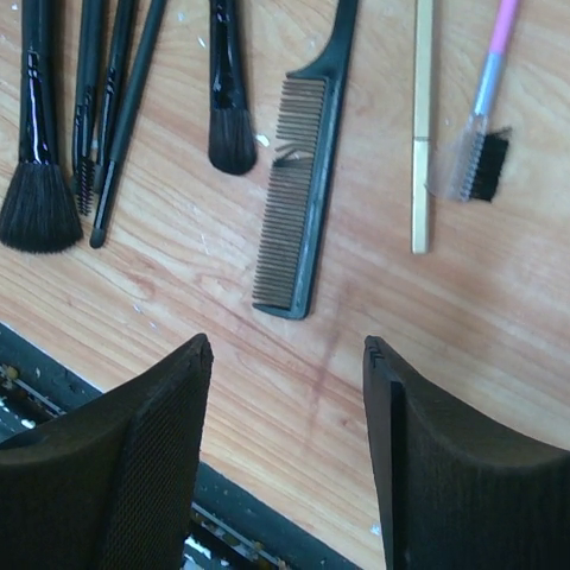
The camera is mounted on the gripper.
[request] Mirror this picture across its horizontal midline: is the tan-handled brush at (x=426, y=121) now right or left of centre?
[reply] right
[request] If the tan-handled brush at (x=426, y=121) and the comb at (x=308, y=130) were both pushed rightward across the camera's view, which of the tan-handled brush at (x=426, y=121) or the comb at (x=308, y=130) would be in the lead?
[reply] the tan-handled brush
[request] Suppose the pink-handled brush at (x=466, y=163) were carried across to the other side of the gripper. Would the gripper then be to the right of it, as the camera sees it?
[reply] yes
